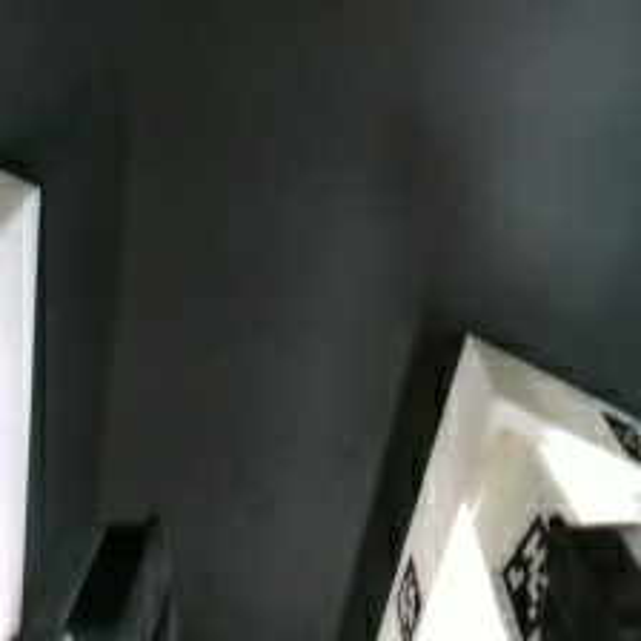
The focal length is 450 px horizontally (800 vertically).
Prompt: Judging by depth only, is pixel (562,270) nearer to the viewer than pixel (267,55)?
Response: no

Prompt: Estimate how far pixel (562,270) lies from pixel (505,370) in the physical scene. Use centimeters.
Response: 3.7

Prompt: Which is closer: pixel (505,370), pixel (527,553)?
Response: pixel (527,553)

Prompt: Find the distance between pixel (35,565) and pixel (267,55). Use centimeters.
Response: 18.3

Prompt: I'm trying to figure out if pixel (90,110) or pixel (35,565) is closer to the camera. Which?
Response: pixel (90,110)

Prompt: Let me check the distance from pixel (90,110) to pixel (250,167). Use centimeters.
Response: 6.2

Prompt: What is the depth value of pixel (250,167)? Use centimeters.
Response: 18.4

